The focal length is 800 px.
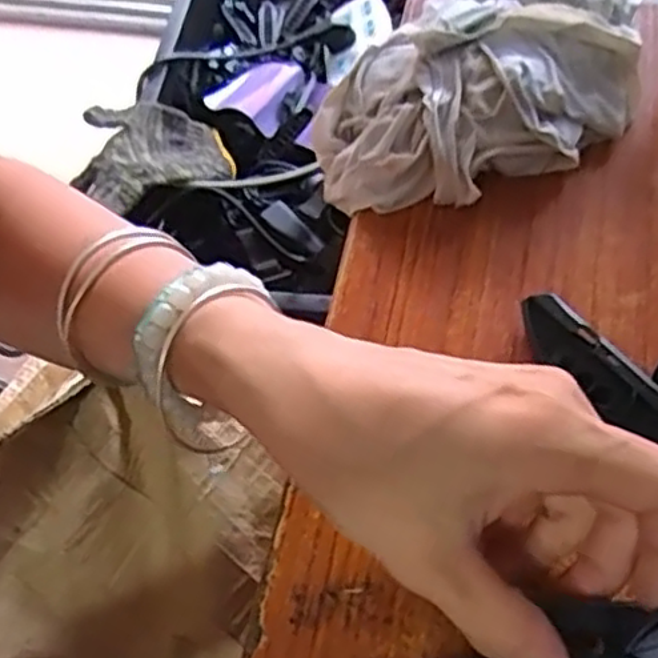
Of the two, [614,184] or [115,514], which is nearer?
[614,184]

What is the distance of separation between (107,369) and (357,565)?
120mm

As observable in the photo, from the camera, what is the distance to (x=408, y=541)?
0.203 metres

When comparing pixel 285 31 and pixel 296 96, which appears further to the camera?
pixel 285 31

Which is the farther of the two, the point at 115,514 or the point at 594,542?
the point at 115,514

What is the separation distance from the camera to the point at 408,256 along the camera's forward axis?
0.321m

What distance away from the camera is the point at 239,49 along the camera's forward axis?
0.910 metres

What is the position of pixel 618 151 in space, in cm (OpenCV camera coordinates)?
(12.4, -7.5, 33.7)

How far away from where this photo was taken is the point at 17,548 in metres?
0.458

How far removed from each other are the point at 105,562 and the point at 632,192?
366 mm

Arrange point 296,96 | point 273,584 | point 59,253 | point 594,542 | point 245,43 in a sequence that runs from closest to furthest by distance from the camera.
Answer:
point 594,542 < point 273,584 < point 59,253 < point 296,96 < point 245,43

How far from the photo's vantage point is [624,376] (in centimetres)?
25.9

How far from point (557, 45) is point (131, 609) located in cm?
40.3

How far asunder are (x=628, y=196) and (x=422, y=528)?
19.0cm

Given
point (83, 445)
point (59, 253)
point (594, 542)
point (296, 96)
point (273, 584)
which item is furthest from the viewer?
point (296, 96)

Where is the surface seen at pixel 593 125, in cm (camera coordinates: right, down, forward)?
(11.0, -8.4, 33.0)

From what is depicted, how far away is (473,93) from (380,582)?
19.4cm

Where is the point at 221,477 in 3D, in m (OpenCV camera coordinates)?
(-0.062, 0.088, 0.470)

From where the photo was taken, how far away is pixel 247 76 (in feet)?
2.851

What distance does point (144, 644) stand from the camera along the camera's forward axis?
0.507 meters

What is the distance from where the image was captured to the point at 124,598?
19.70 inches

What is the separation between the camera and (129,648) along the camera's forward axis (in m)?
0.502

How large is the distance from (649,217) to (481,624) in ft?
0.624
